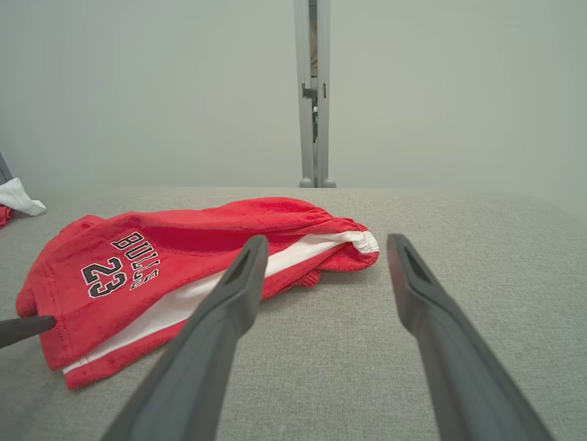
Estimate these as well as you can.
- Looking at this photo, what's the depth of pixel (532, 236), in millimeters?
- It's roughly 369 millimeters from the lens.
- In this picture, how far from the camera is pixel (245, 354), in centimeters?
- 24.8 centimeters, roughly.
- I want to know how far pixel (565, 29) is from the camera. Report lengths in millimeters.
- It's roughly 627 millimeters from the lens.
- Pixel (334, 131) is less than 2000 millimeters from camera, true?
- yes
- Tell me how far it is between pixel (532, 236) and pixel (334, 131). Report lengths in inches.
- That's roughly 22.7 inches.
